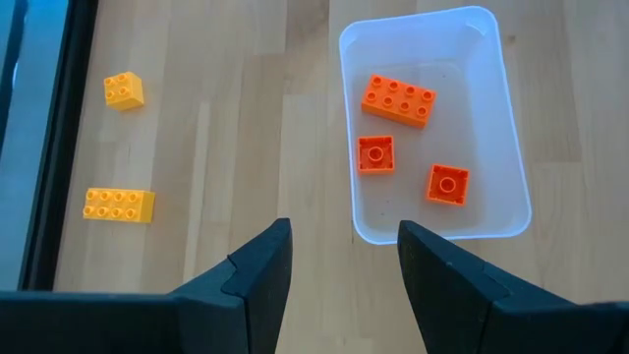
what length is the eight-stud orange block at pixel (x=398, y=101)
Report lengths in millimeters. My estimate is 64 mm.
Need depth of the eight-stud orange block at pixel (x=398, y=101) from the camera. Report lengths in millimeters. Maybe 303 mm.
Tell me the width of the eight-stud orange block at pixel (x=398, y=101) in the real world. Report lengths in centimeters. I'd say 3.6 cm.
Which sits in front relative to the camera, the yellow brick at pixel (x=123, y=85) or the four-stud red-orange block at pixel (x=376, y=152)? The four-stud red-orange block is closer to the camera.
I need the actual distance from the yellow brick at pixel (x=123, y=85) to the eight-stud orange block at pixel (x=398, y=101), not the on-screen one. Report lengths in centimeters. That's roughly 29.6 cm.
